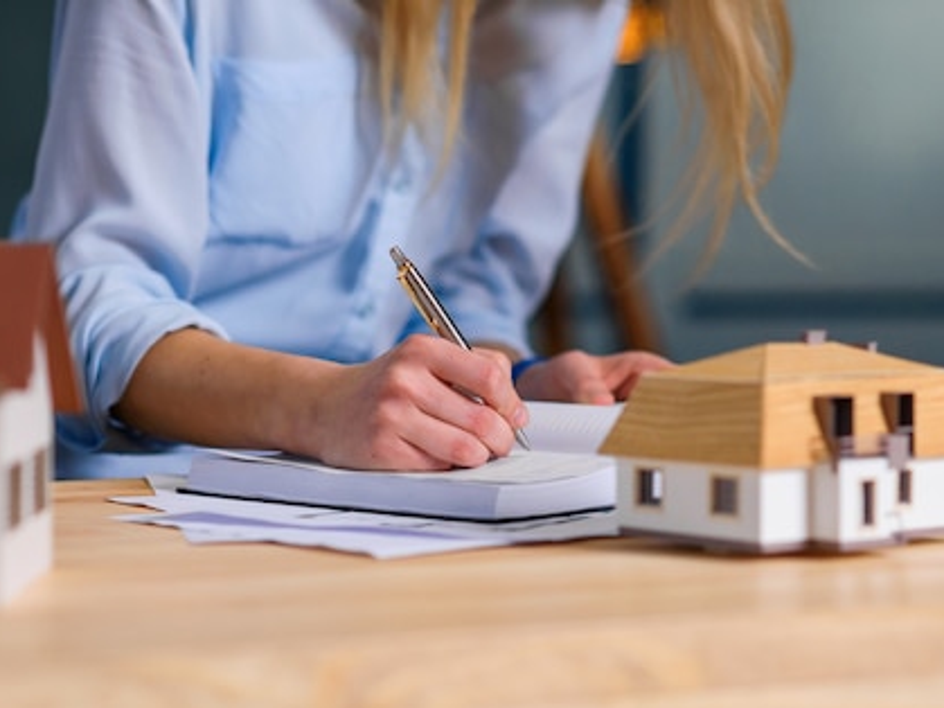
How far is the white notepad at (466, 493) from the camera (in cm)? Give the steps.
Endpoints: (184, 480), (603, 442)
True size ≈ 20.3 cm
Apparent size = √((603 - 184)² + (480 - 442)²) = 421 px
Focal length ≈ 1740 px
Depth = focal length × true size / apparent size = 1740 × 20.3 / 421 = 83.9 cm
